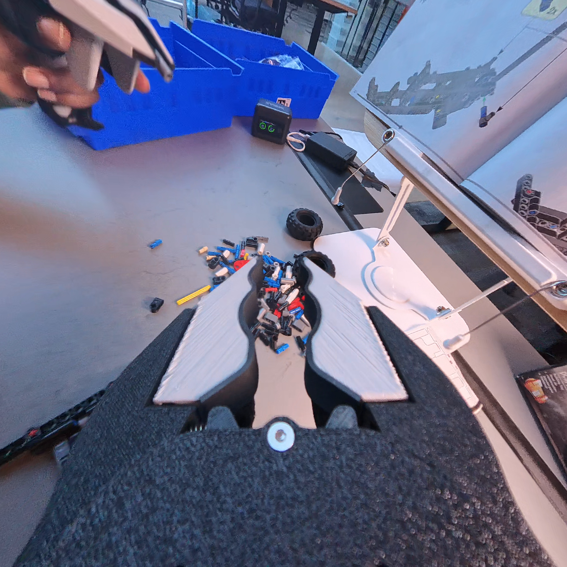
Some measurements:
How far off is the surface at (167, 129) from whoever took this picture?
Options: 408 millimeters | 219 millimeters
408 millimeters
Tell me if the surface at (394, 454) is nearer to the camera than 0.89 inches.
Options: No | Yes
No
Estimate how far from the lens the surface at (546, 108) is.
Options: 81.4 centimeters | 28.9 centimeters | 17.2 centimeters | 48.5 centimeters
17.2 centimeters
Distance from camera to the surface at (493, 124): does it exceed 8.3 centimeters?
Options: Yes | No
Yes
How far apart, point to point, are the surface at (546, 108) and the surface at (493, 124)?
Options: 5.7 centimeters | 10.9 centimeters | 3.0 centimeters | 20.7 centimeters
3.0 centimeters
